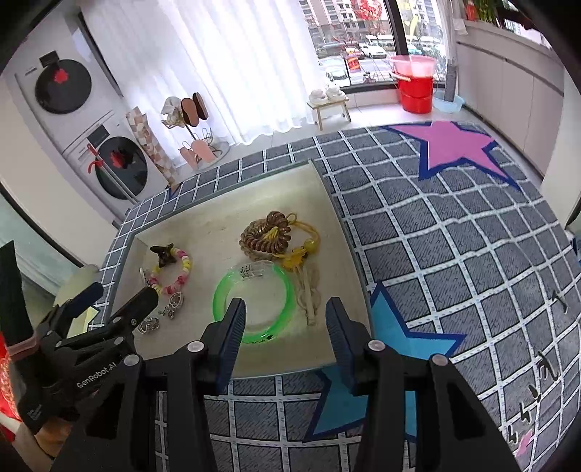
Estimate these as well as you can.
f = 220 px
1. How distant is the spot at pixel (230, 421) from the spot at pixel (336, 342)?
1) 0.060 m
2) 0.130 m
2)
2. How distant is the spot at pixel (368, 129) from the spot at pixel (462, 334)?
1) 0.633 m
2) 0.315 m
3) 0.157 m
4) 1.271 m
2)
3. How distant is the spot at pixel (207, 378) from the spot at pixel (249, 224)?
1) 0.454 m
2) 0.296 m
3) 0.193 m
3)
